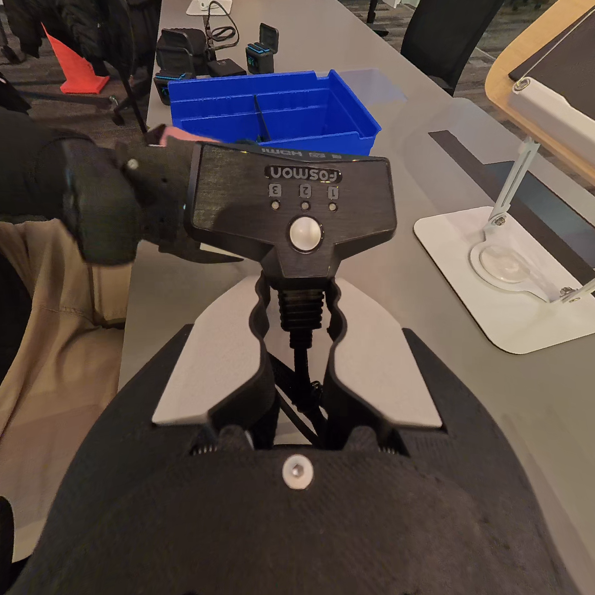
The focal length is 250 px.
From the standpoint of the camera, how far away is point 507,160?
492mm

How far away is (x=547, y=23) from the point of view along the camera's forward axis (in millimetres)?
256

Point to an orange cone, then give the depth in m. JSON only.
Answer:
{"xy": [74, 67], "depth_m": 2.018}

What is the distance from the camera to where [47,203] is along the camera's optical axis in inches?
10.27

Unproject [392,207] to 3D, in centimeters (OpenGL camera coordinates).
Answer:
(4.6, 4.3, -12.2)

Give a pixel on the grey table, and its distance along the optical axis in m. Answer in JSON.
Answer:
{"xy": [499, 399], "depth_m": 0.263}

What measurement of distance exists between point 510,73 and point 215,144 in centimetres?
34.7

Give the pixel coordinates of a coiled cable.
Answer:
[221, 28]

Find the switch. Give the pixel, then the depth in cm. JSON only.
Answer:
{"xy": [293, 205], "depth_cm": 11.0}

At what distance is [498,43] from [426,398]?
480.5 centimetres

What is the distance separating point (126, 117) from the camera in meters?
1.917

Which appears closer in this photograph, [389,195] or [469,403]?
[469,403]

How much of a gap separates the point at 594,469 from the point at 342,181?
13.73 inches

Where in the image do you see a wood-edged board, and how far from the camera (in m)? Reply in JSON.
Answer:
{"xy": [506, 73], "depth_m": 0.272}

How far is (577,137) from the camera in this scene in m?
0.205

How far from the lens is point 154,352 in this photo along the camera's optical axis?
11.06 inches

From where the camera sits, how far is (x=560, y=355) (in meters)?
0.288

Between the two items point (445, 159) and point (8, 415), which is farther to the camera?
point (445, 159)

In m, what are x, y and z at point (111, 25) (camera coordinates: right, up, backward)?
(-0.922, 1.353, -1.260)

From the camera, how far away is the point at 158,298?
317 mm

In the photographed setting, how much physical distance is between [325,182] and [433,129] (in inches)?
23.92

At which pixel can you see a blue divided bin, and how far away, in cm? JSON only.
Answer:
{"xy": [273, 111], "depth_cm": 46.8}

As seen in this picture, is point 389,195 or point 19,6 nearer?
point 389,195
